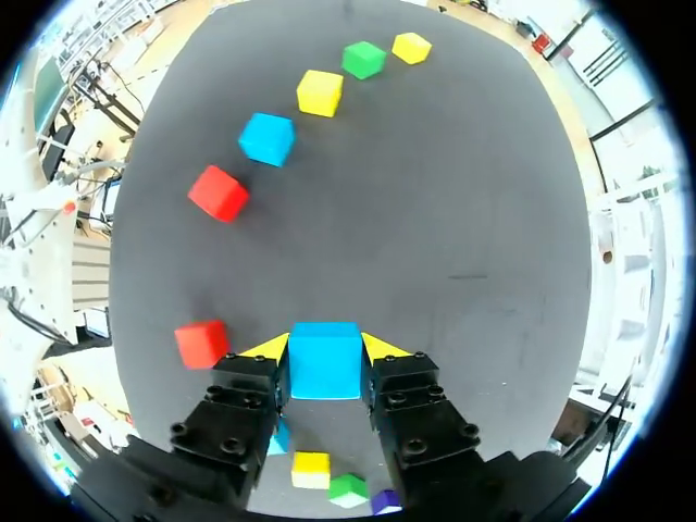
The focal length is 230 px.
What's the camera's distance to point x=221, y=188 in meters?
0.143m
What's the camera's distance to the blue cube near x=323, y=358 in meters?
0.084m
What's the camera's distance to point x=495, y=340 in meters?
0.170m
